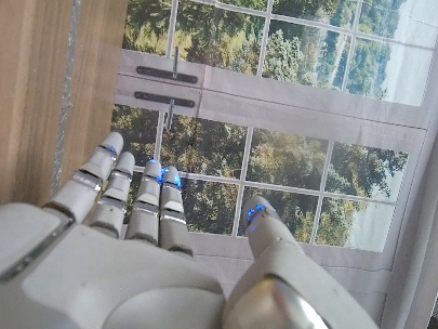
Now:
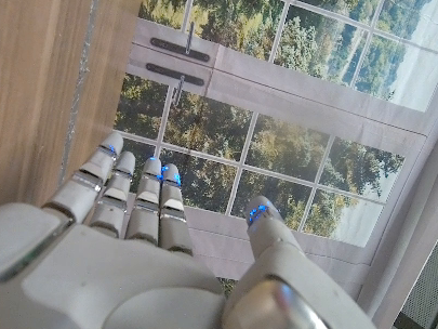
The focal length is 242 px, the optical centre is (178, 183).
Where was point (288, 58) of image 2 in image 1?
[276, 70]
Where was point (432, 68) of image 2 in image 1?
[419, 63]
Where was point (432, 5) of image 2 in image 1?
[409, 4]
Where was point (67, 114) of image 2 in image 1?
[52, 153]
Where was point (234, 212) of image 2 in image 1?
[241, 232]
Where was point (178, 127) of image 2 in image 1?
[173, 151]
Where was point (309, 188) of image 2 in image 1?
[316, 197]
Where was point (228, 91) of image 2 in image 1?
[220, 109]
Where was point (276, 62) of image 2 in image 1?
[264, 75]
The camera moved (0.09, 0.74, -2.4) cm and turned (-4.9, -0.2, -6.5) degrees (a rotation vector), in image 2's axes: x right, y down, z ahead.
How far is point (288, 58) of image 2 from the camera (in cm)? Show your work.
Match in image 1: (276, 70)
Lens distortion: small, but non-square pixels can throw off triangulation
Depth ~ 52.1 cm
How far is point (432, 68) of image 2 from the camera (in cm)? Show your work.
Match in image 1: (419, 63)
Lens distortion: small, but non-square pixels can throw off triangulation
Depth ~ 54.4 cm
